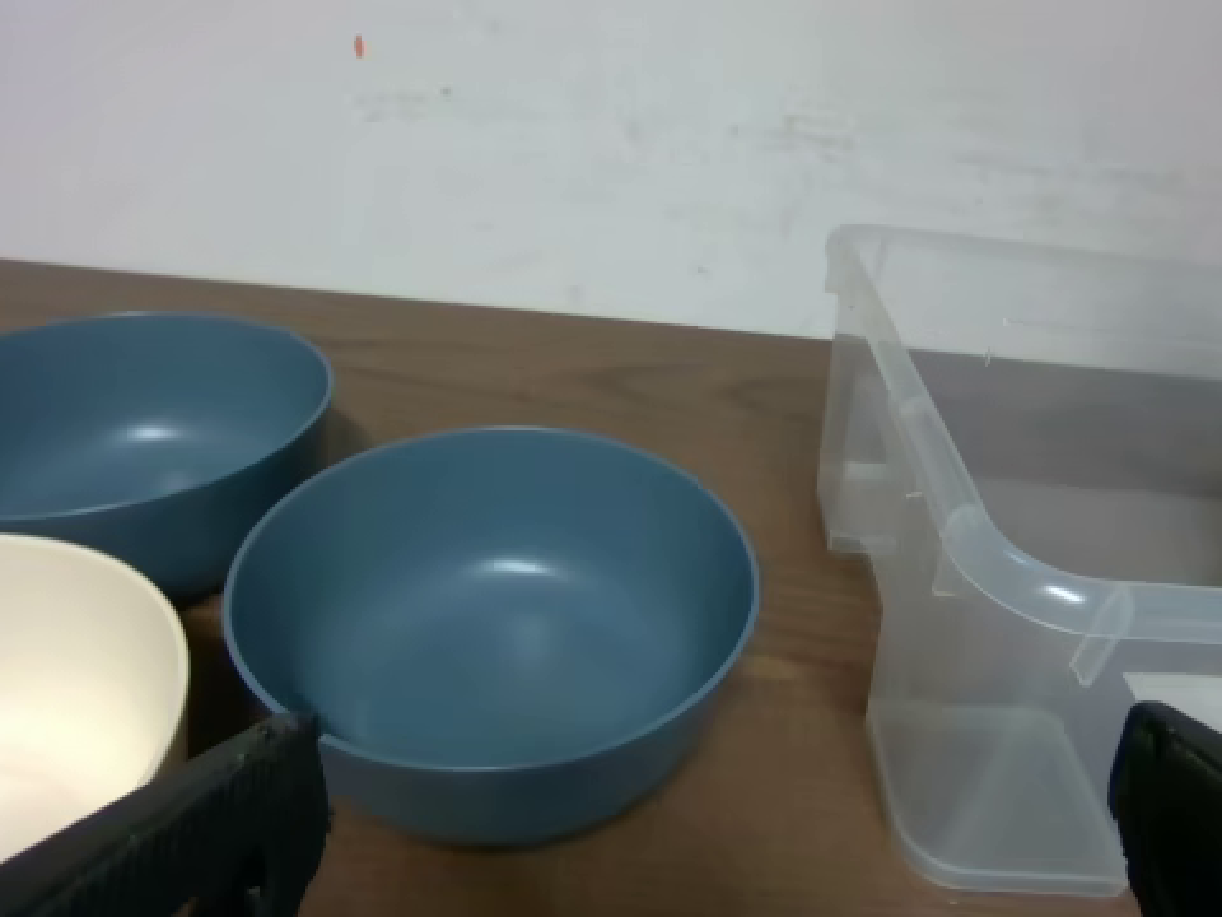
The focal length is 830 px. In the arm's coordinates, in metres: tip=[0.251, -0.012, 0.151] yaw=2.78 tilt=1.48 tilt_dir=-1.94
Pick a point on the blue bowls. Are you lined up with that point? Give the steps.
Blue bowls: at (100, 444)
Going straight down, the gripper lands: below the picture
Offset right in the picture ≈ -0.270 m
Offset up in the picture ≈ 0.271 m
Picture right, in the arm's axes = (cos(yaw), sin(yaw)) = (cos(2.78), sin(2.78)) = (-0.935, 0.354)
Picture up, in the arm's axes = (-sin(yaw), cos(yaw)) = (-0.354, -0.935)
Move = offset right × picture right + offset up × picture up = -0.270 × (-0.935, 0.354) + 0.271 × (-0.354, -0.935) = (0.157, -0.349) m
Goal = tip + move = (0.251, -0.012) + (0.157, -0.349) = (0.408, -0.361) m
Length of the move = √(0.157² + (-0.349)²) = 0.383 m
Lined up (within 0.02 m)? 0.383 ≥ 0.02, so no
